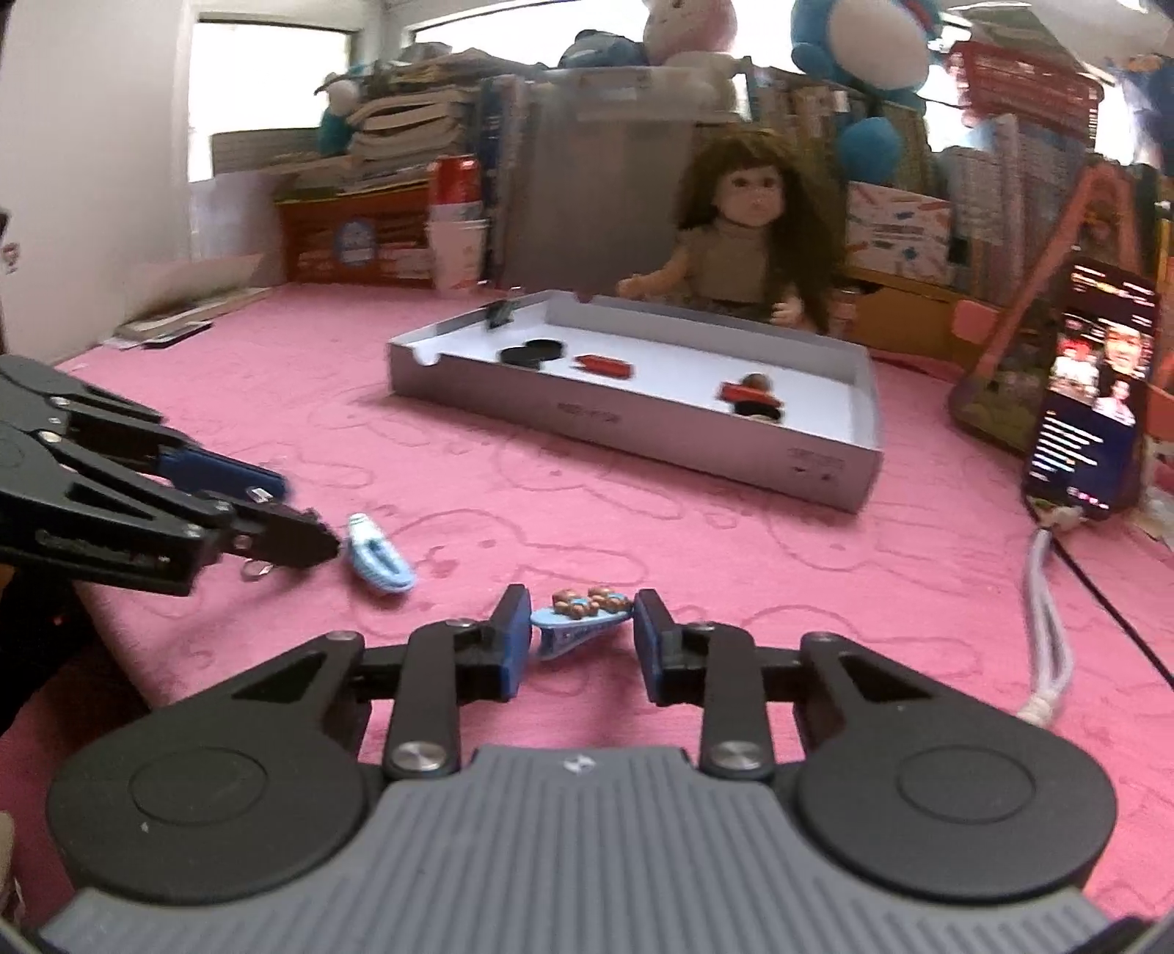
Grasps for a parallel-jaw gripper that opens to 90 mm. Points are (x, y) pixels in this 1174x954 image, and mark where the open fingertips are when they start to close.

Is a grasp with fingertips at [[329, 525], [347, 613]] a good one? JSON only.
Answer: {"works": true}

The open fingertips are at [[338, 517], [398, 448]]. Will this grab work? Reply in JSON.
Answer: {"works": false, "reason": "misses"}

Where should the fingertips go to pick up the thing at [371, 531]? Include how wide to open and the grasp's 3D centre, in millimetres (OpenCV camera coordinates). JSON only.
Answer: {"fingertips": [[313, 614], [374, 504]], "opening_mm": 69, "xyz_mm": [-91, 33, 196]}

